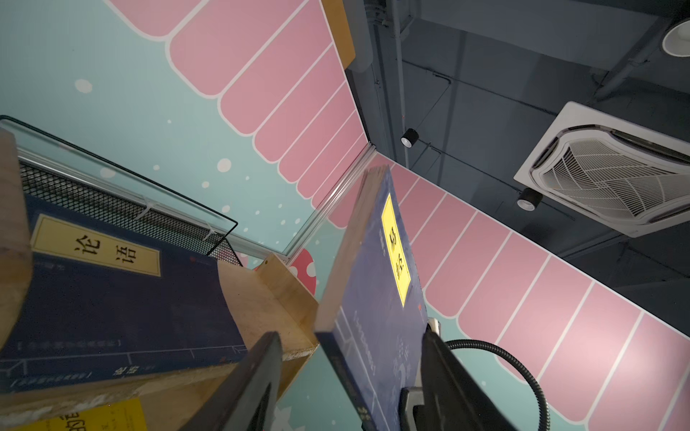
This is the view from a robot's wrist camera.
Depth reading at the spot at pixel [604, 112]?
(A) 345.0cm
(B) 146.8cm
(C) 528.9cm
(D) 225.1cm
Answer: B
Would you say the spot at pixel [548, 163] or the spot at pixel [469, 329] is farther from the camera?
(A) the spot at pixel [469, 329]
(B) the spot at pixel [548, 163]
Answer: B
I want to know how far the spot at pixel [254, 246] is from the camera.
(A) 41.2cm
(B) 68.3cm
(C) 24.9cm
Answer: B
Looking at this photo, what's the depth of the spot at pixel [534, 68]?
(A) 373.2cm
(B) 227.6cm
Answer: B
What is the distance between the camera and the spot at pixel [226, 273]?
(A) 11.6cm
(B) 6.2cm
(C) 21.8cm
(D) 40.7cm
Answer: D
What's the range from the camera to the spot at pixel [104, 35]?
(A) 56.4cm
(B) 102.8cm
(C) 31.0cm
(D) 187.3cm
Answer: C
